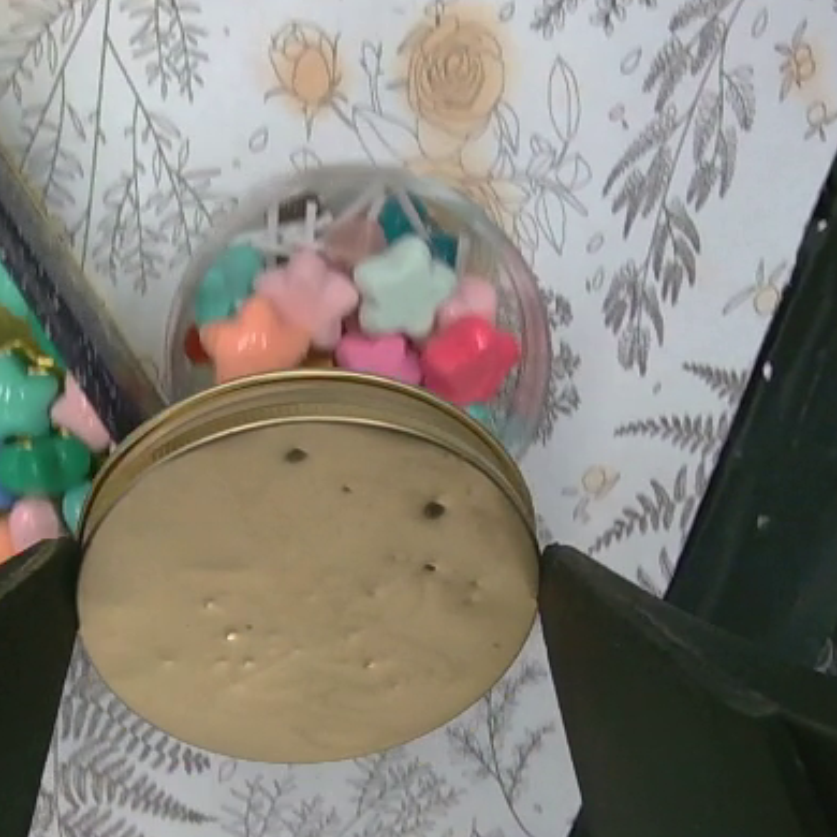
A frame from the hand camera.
The round gold lid is at a depth of 14.6 cm.
The estimated width of the round gold lid is 7.8 cm.
